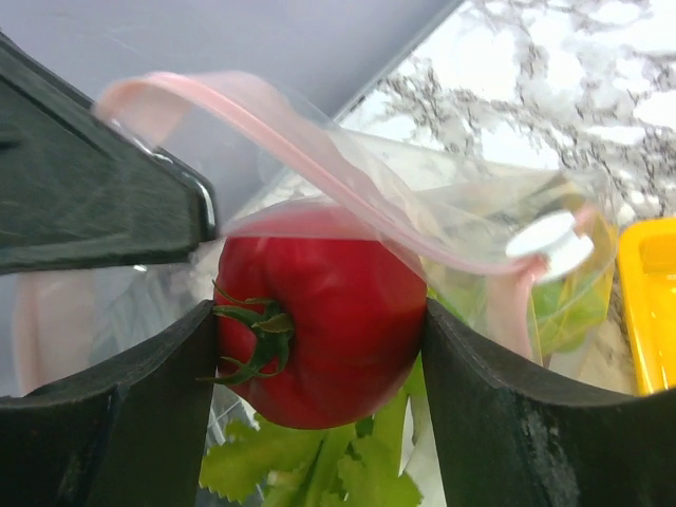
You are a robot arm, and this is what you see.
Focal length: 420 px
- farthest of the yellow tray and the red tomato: The yellow tray
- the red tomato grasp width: 5.7 centimetres
